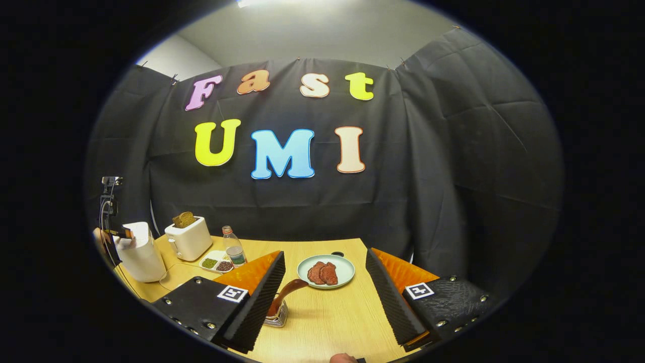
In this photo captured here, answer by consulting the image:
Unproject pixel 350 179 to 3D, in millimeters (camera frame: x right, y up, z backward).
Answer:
(153, 31, -916)

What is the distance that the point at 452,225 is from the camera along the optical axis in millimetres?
600

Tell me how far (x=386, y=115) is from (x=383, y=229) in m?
0.832

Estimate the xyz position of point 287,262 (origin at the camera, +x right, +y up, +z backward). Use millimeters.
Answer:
(-139, -352, -562)

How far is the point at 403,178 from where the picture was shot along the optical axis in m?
0.918

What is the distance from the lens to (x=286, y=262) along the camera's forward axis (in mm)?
566

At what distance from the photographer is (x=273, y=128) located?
0.878 metres

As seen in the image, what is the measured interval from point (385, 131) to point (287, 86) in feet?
2.361

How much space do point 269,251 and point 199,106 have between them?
1153 mm

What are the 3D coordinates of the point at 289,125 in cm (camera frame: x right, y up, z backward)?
(-19.6, 38.9, -89.1)

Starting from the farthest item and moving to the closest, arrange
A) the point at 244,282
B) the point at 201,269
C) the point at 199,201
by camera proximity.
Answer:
the point at 199,201 > the point at 201,269 > the point at 244,282

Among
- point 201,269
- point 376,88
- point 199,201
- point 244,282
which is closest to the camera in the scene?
point 244,282

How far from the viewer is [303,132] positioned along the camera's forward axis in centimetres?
89.7

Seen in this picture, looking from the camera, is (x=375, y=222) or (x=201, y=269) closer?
(x=201, y=269)

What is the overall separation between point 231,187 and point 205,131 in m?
0.461

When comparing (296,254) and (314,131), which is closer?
(296,254)

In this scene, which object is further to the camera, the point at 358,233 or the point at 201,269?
the point at 358,233

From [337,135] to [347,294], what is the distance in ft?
2.885

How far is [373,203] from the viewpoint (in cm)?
92.3

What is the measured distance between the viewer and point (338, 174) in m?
0.913

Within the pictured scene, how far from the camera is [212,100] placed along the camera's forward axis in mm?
774

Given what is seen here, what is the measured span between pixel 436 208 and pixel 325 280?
0.676 metres

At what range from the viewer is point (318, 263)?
53.2cm
